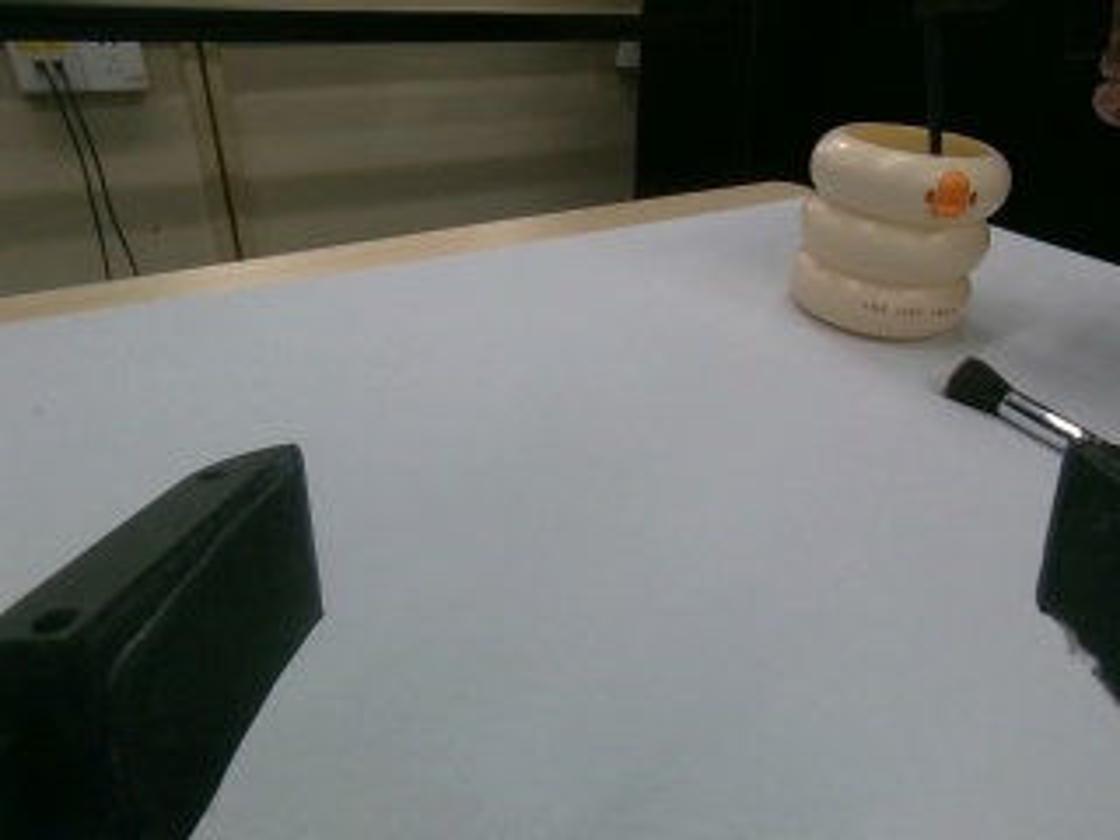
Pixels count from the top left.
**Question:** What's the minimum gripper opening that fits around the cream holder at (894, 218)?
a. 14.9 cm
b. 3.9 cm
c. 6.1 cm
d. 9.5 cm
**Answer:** d

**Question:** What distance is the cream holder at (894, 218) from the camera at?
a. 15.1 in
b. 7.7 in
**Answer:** a

